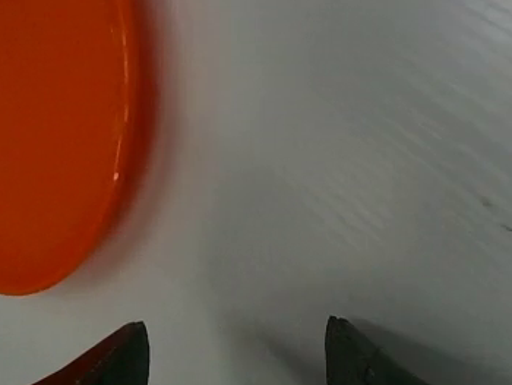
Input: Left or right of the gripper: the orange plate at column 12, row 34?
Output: Left
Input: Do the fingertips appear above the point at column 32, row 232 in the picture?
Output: No
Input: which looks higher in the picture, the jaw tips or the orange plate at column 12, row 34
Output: The orange plate at column 12, row 34
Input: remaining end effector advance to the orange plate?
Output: 11.5 centimeters
